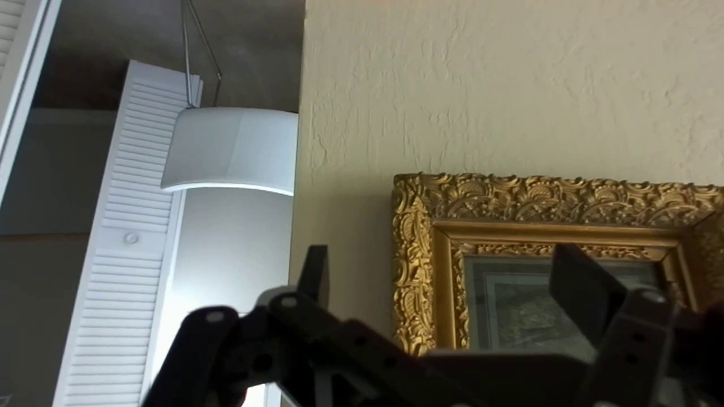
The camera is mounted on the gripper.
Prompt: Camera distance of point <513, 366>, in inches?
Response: Roughly 3.6 inches.

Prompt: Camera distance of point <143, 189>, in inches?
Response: Roughly 70.1 inches.

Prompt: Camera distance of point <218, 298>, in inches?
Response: Roughly 72.1 inches.

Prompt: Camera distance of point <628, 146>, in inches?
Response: Roughly 16.5 inches.

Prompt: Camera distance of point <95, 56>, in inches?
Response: Roughly 74.3 inches.

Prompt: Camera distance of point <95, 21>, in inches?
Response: Roughly 66.1 inches.

